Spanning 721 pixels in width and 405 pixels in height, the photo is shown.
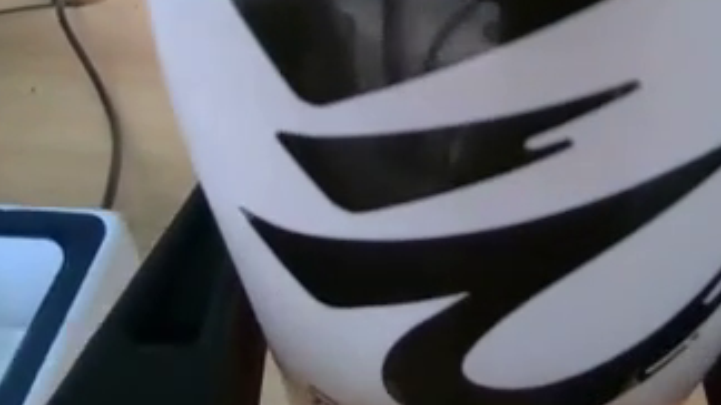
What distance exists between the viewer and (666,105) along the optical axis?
56 millimetres

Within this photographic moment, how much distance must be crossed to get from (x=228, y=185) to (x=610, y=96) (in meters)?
0.04

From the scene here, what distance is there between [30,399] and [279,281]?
6.71 inches

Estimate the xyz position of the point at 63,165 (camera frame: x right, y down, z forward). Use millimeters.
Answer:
(-165, -21, 421)

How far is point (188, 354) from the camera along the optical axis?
8.2 cm

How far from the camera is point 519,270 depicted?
2.58 inches

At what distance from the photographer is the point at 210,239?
0.10 m

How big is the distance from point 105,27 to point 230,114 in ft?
1.71

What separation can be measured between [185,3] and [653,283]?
0.161ft

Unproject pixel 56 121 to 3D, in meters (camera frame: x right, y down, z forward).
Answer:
(-0.184, -0.050, 0.458)

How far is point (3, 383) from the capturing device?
8.85 inches

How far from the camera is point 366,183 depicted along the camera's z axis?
0.209ft

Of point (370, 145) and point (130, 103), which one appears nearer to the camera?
point (370, 145)

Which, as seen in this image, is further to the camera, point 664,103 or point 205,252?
point 205,252

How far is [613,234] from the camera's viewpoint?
63 millimetres

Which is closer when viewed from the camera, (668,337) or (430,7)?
(430,7)

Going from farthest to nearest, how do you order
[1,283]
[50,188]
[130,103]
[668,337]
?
[130,103]
[50,188]
[1,283]
[668,337]

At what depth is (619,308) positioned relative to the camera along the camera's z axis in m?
0.07

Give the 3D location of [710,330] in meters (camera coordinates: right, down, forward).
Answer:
(0.037, 0.014, 0.076)

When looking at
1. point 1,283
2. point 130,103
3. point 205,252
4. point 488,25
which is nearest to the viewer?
point 488,25

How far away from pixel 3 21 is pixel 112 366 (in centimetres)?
56.3

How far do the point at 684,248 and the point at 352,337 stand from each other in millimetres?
34

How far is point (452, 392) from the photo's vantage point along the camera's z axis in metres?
0.08
